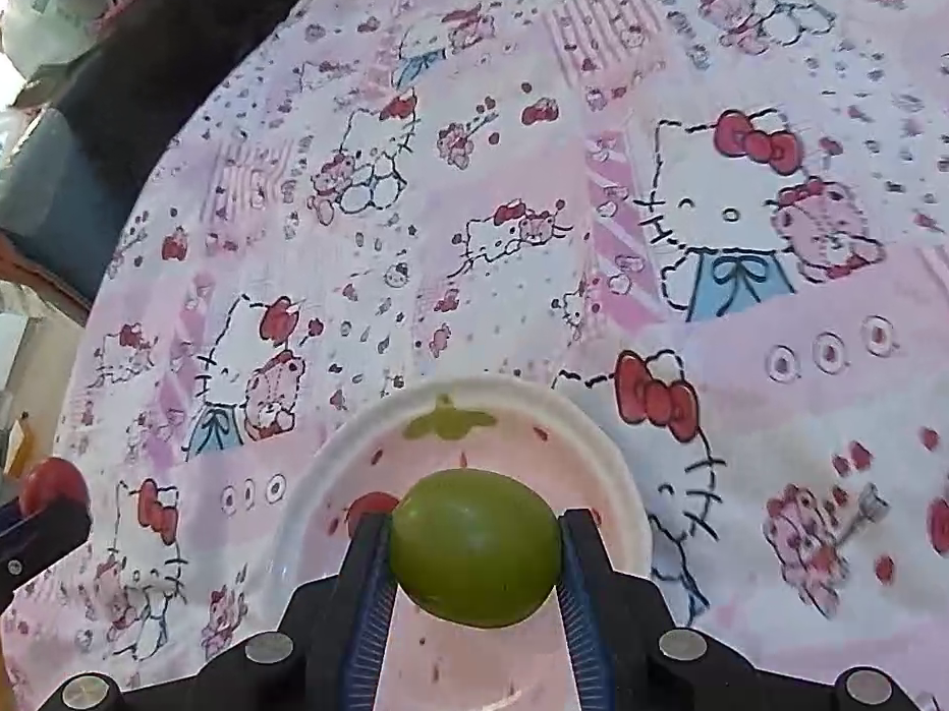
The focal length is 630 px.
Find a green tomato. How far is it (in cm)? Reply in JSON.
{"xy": [476, 545], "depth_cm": 11.1}
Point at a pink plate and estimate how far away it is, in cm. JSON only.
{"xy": [476, 710], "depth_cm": 25.1}
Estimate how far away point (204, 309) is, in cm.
45.7
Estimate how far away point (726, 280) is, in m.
0.27
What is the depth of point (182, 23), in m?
0.77
